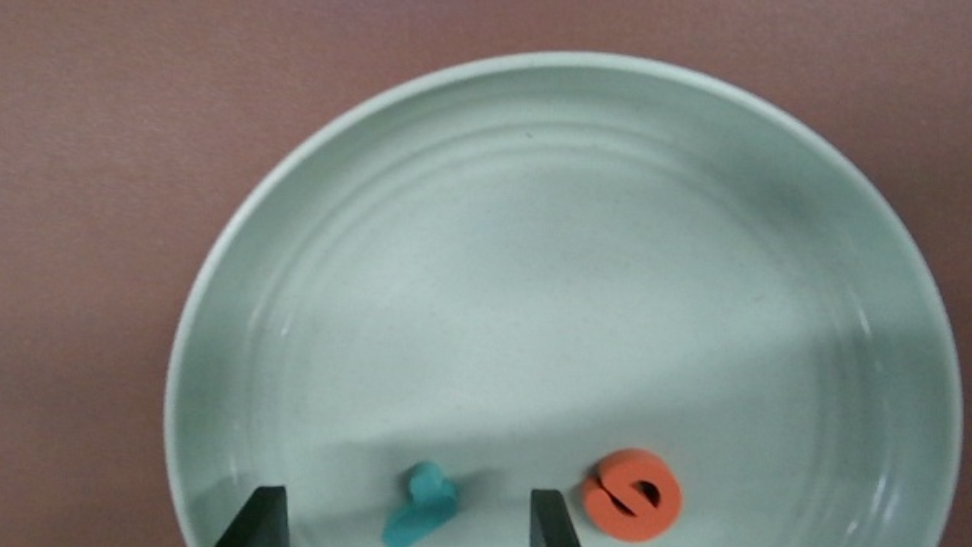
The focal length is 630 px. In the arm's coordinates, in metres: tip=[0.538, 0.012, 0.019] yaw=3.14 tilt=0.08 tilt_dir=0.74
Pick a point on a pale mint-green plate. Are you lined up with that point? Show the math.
Pale mint-green plate: pixel (538, 263)
Spot straight below the gripper: (418, 487)
Error right in the picture ≈ 0.033 m
Error up in the picture ≈ 0.064 m
Picture right, in the arm's axes = (cos(yaw), sin(yaw)) = (cos(3.14), sin(3.14)) = (-1.000, 0.002)
Picture up, in the arm's axes = (-sin(yaw), cos(yaw)) = (-0.002, -1.000)
Move = error right × picture right + error up × picture up = 0.033 × (-1.000, 0.002) + 0.064 × (-0.002, -1.000) = (-0.033, -0.064) m
Target = tip + move = (0.538, 0.012) + (-0.033, -0.064) = (0.505, -0.052) m
Length of the move = √((-0.033)² + (-0.064)²) = 0.072 m
Lined up (within 0.02 m)? 0.072 ≥ 0.02, so no
